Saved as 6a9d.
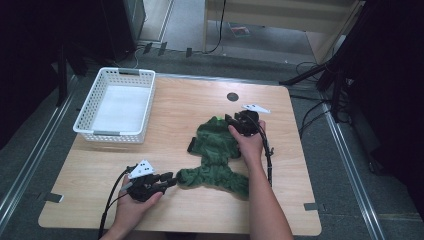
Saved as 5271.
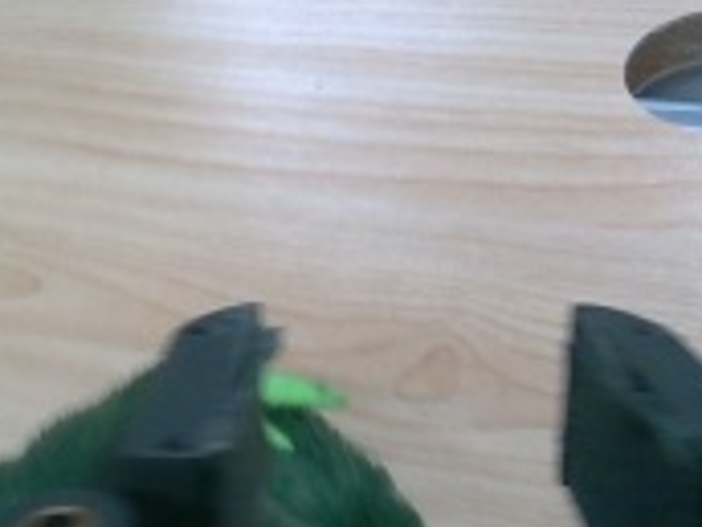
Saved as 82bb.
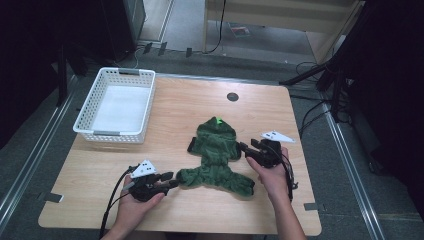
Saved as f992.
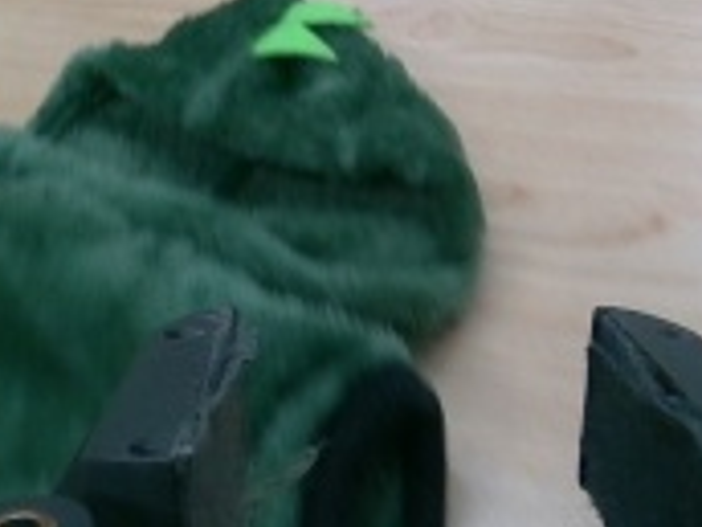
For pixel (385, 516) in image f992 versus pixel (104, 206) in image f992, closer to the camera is pixel (385, 516) in image f992.
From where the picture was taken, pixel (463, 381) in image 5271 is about 17.7 centimeters away.
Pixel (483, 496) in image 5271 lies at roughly 15.9 centimeters from the camera.
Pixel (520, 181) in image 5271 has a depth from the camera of 21.3 centimeters.
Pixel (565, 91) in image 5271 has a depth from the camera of 23.2 centimeters.
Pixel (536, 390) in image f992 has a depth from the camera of 18.3 centimeters.
